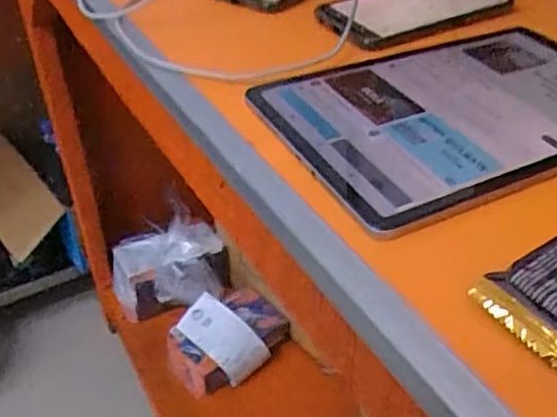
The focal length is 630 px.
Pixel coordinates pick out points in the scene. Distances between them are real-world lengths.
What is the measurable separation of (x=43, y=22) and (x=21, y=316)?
641 mm

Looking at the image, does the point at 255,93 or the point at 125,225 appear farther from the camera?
the point at 125,225

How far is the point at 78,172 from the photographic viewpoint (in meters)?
1.127

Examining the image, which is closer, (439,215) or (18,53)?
(439,215)

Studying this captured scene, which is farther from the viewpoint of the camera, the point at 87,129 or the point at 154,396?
the point at 154,396

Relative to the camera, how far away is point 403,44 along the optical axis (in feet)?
1.548

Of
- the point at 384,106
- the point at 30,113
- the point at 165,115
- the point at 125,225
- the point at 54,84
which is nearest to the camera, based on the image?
the point at 384,106

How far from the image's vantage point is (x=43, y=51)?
3.094ft

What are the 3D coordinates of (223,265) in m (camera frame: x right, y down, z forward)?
(-0.099, 0.105, 1.194)

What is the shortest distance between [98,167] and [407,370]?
0.928 metres

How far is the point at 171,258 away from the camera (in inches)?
44.50

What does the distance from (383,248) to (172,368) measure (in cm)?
92.5

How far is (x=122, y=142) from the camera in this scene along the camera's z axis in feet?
3.381

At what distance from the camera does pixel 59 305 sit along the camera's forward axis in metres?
1.304

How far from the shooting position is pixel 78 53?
0.897 meters

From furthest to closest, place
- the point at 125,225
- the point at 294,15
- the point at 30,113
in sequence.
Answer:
1. the point at 30,113
2. the point at 125,225
3. the point at 294,15

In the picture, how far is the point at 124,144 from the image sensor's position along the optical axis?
3.390 ft

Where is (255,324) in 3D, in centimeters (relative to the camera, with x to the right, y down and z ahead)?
(-3.8, 20.0, 111.1)

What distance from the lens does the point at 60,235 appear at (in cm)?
125.2

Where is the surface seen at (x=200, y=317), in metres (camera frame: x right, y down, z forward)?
(-0.131, 0.185, 1.106)

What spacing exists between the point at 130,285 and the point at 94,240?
12.9 centimetres

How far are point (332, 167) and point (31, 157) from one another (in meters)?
1.232

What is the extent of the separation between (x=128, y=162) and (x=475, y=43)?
0.715 metres
